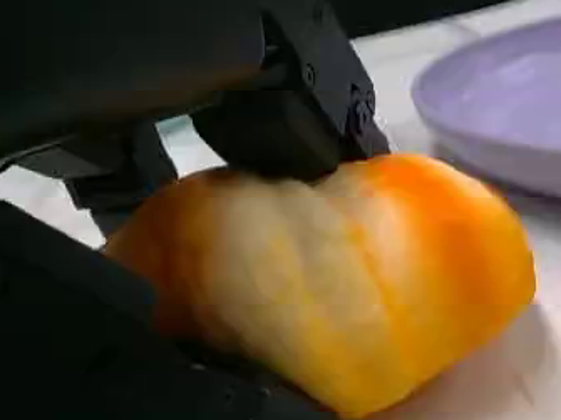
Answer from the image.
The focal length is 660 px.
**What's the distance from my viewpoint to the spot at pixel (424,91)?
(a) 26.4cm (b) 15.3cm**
(a) 26.4cm

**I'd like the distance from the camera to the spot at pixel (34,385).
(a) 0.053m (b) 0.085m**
(b) 0.085m

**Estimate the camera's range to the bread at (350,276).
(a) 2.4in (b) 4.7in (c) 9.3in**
(b) 4.7in

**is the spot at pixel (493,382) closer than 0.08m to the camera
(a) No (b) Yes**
(a) No

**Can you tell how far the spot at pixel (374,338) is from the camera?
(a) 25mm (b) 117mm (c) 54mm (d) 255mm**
(b) 117mm

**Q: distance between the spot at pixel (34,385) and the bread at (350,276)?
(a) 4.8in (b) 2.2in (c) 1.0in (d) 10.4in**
(b) 2.2in

